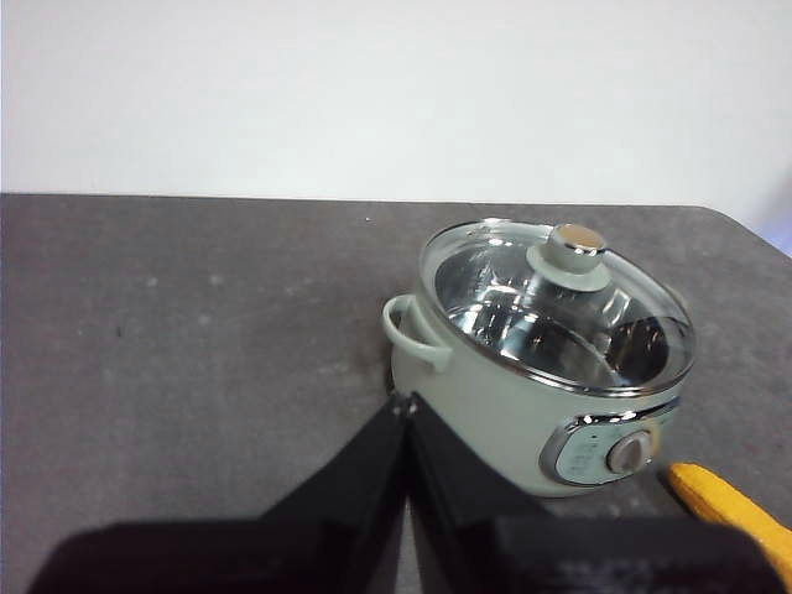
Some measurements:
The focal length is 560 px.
Which direction would be a mistaken instruction for sliding from the lid knob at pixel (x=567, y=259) over to the yellow corn in this image, right or left? Left
Printing this photo line by line beginning at the top, would the lid knob start printing later than the yellow corn? No
Which way would a fan aimed from the yellow corn at the lid knob push the air, right or left as seen by the camera? Left
Cropping in from just one edge, from which edge, bottom or top, would the yellow corn survive longer than the lid knob? Top
